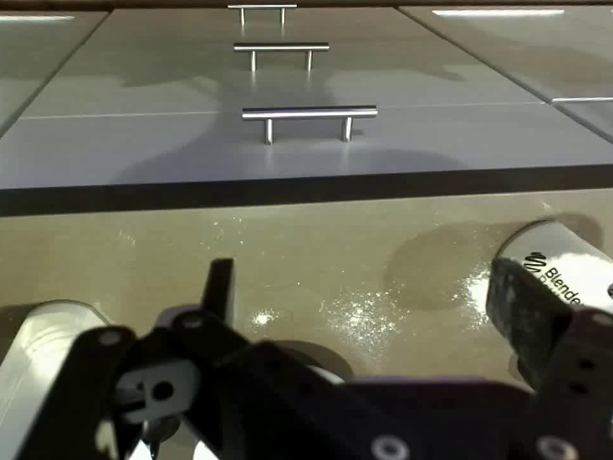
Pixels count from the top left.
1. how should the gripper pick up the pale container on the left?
Close gently around its sides and avoid squeezing hard, since it could slip or deform.
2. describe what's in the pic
A dark gripper is over a shiny brownish surface with a few pale containers on it, facing grey drawer fronts with metal bar handles.
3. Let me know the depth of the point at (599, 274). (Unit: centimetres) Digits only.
34.0
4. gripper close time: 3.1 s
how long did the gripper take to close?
The gripper took 3.1 s to close.
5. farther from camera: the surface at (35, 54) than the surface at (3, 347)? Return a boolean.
true
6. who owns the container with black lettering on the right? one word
Unknown
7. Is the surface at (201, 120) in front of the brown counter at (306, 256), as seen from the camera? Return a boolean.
false
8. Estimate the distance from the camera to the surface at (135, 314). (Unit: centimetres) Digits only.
38.0
